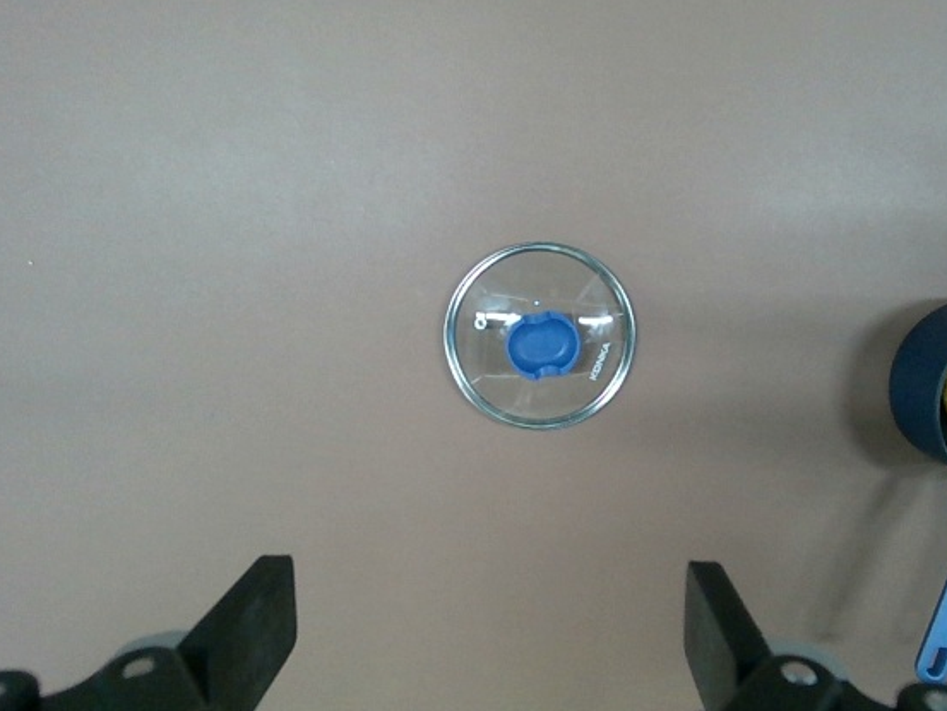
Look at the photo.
(1) How far away from the fingertips is the lid seen at 540,336? Give it in centimetres.
Solution: 40.6
